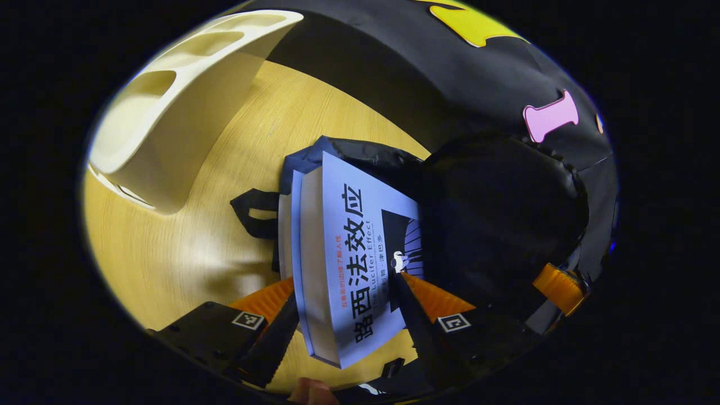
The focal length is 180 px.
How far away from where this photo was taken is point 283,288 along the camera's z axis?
11.2 cm

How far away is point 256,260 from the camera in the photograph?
173 mm

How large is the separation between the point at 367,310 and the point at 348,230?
0.231 ft

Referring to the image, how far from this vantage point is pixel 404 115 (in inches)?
15.78

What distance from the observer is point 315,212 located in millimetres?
108

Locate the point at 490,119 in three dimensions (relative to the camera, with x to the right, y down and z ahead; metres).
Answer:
(0.331, -0.244, 0.306)

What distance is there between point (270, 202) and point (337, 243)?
0.129 metres

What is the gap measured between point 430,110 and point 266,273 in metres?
0.491

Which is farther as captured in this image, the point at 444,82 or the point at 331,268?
the point at 444,82

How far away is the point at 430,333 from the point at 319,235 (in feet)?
0.301

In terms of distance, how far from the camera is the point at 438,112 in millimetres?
357

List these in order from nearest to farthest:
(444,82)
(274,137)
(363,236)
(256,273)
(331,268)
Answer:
(331,268)
(363,236)
(256,273)
(274,137)
(444,82)

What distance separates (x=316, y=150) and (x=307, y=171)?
40mm

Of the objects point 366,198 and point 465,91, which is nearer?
point 366,198

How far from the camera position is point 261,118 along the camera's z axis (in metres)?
0.211

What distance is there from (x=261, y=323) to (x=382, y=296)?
96mm

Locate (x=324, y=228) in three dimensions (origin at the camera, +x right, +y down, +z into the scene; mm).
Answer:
(-20, 15, 101)

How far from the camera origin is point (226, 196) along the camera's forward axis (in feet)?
0.546

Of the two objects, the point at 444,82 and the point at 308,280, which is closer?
the point at 308,280

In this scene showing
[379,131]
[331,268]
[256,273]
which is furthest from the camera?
[379,131]

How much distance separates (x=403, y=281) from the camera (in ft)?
0.425

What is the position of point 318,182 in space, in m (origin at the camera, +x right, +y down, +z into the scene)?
(-0.026, -0.016, 0.110)

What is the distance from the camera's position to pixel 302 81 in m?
0.278
